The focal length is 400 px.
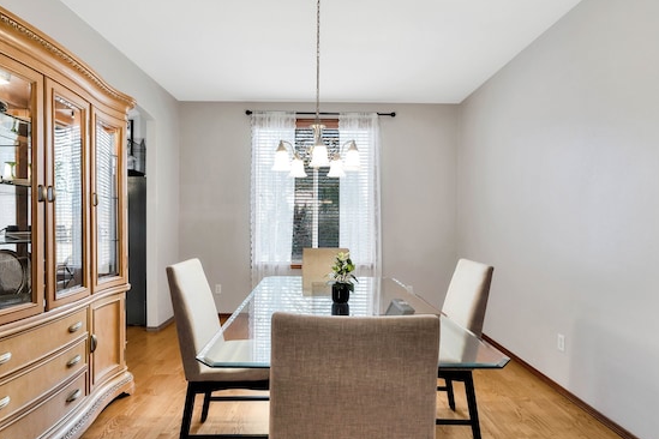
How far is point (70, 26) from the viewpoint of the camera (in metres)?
2.49

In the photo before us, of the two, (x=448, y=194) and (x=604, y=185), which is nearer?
(x=604, y=185)

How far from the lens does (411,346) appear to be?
109cm

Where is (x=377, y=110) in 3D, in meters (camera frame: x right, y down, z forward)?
(0.56, -1.28, 4.64)

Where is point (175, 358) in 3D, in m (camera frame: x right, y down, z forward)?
(-1.31, 1.18, 3.38)

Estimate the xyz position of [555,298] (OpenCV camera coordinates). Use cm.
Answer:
(157, 55, 283)

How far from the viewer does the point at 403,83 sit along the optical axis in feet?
12.9

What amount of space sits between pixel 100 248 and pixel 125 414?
3.38 feet

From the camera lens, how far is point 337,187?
4.63 metres

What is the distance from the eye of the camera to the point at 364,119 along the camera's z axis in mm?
4580

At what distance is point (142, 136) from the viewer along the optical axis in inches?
160

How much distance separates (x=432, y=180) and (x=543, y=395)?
8.33 feet

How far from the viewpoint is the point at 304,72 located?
143 inches

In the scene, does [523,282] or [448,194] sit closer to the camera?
[523,282]

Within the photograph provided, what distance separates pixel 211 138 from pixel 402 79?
2246 millimetres

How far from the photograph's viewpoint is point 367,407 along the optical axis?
113 cm

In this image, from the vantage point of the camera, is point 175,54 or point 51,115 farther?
point 175,54

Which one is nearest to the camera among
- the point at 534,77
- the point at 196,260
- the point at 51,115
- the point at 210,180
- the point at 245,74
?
the point at 51,115

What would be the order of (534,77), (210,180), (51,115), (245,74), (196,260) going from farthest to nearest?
(210,180) > (245,74) > (534,77) > (196,260) > (51,115)

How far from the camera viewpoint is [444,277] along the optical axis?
15.4ft

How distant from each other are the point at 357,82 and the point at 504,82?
1.33 metres

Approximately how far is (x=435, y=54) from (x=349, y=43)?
0.75 m

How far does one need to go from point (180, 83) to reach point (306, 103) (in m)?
1.39
